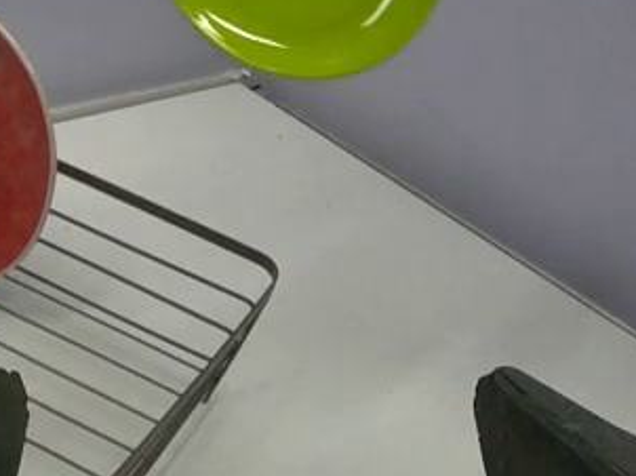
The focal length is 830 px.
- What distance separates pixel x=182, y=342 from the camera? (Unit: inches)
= 24.9
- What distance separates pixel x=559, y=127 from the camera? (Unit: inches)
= 35.0
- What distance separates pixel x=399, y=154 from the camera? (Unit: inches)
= 40.4
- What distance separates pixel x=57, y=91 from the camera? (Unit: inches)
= 34.9
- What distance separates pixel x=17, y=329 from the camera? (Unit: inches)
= 23.4
